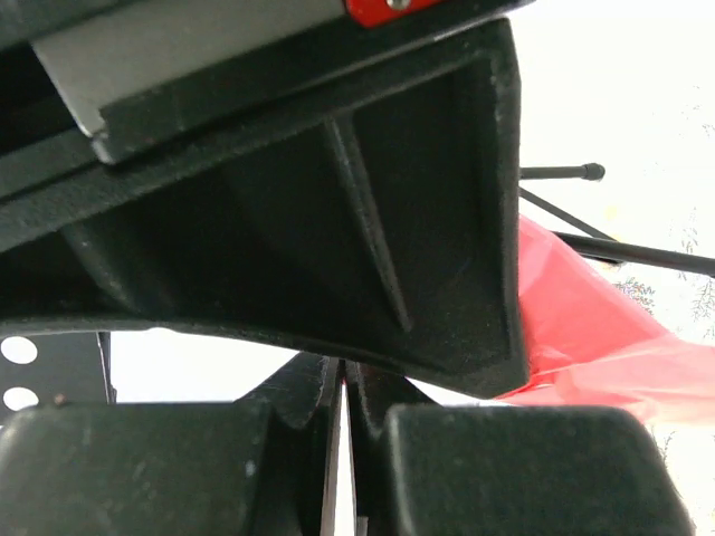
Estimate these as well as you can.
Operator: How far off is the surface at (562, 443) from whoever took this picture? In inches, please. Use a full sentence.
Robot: The surface at (562, 443) is at a depth of 1.2 inches.
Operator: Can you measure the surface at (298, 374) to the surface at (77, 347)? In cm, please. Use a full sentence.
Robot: A straight line from the surface at (298, 374) to the surface at (77, 347) would be 27.4 centimeters long.
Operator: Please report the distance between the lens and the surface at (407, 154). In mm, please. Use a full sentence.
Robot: The distance from the camera to the surface at (407, 154) is 64 millimeters.
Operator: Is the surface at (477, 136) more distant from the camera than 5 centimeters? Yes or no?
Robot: yes
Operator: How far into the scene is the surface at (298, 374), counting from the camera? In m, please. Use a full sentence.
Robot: The distance from the camera to the surface at (298, 374) is 0.091 meters.
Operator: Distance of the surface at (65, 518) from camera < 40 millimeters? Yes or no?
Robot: yes
